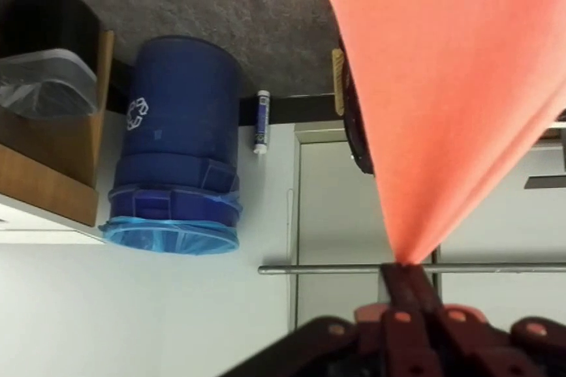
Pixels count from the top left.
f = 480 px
Question: Could you tell me how long the blue bin is in the real world? Answer in a sentence.
Answer: In real life, the blue bin is about 1.03 metres long.

Question: What's the camera's distance to the wall rail? Answer in a sentence.
Answer: In this image, the depth of the wall rail is roughly 2.19 metres.

Question: the blue bin, width
Answer in a sentence.
Answer: The blue bin is approximately 0.53 metres in width.

